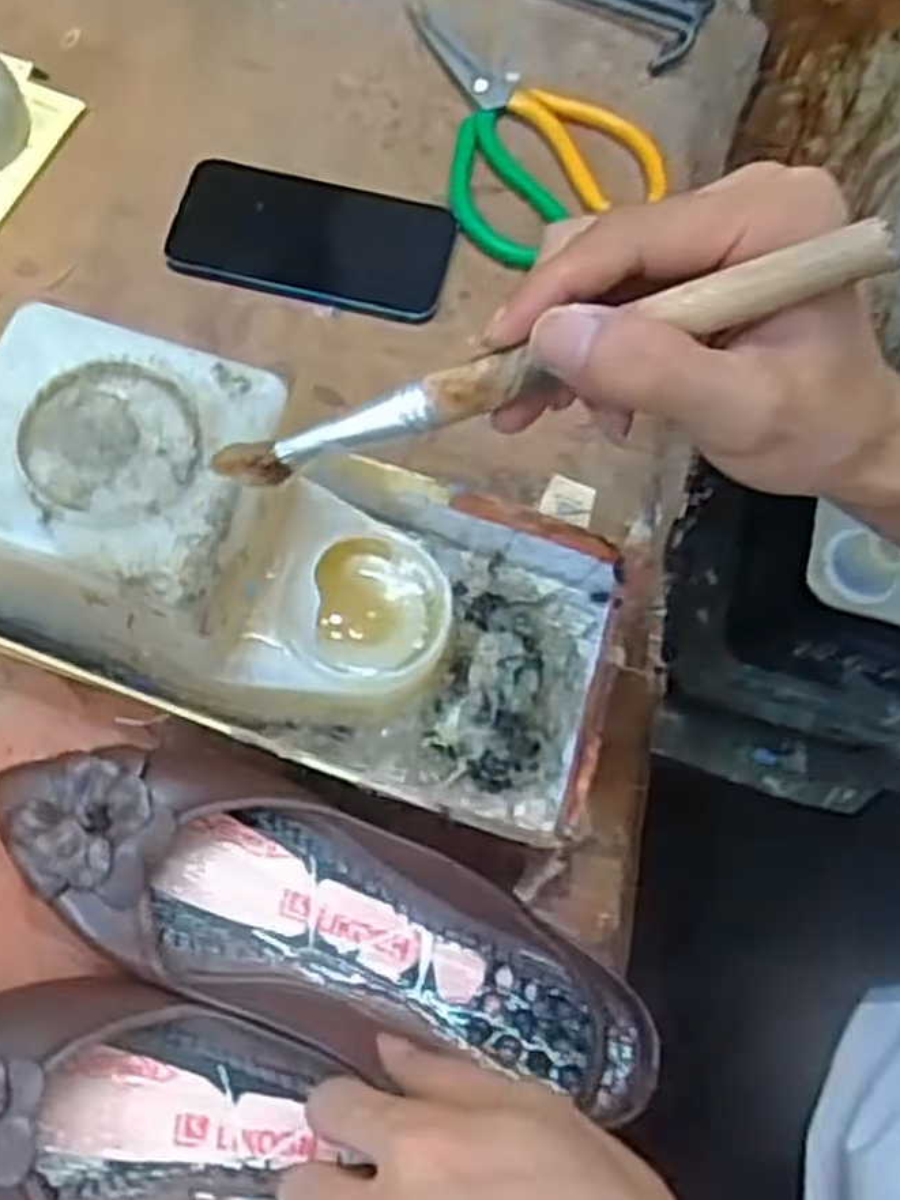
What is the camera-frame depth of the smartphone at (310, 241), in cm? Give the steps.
Edge pixels: (175, 214), (447, 275)
True size across the line of sight ≈ 14.4 cm
Size in the image = √((447 − 175)² + (275 − 214)²) = 279 px
Focal length ≈ 1090 px
Depth = focal length × true size / size in the image = 1090 × 14.4 / 279 = 56.3 cm
